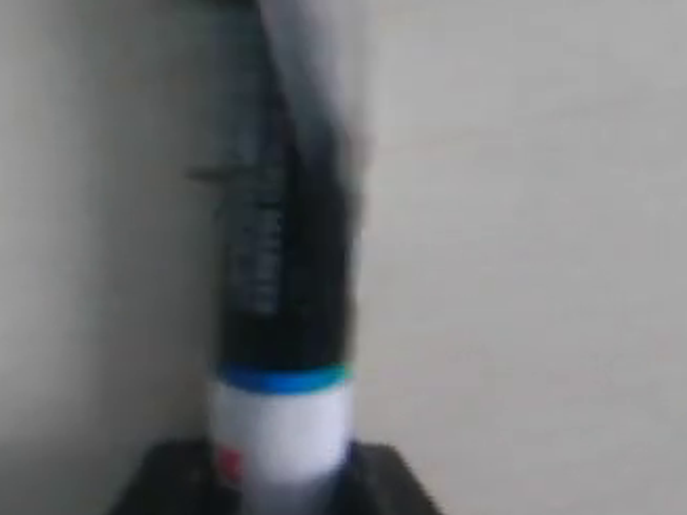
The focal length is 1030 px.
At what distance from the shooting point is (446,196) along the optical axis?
4.53 inches

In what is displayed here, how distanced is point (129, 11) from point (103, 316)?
0.033 meters

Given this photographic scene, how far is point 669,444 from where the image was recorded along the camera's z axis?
0.127 m

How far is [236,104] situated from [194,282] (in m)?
0.021

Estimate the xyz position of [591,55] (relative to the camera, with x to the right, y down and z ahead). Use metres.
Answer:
(0.026, -0.022, 0.112)

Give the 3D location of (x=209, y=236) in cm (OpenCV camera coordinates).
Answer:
(-1.5, -0.2, 11.3)

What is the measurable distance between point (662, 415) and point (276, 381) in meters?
0.050

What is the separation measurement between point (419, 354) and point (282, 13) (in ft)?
0.139

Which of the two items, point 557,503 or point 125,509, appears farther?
point 557,503

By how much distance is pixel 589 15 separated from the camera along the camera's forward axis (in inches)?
4.38

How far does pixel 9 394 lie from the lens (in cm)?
11.5

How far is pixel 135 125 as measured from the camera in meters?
0.109

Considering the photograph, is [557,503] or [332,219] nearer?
[332,219]

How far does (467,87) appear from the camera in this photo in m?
0.112

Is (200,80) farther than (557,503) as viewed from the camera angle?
No

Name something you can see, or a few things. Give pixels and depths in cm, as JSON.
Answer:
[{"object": "marker", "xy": [282, 316], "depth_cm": 10.4}]

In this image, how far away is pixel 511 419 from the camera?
12.3cm

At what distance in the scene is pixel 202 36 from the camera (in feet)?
0.346
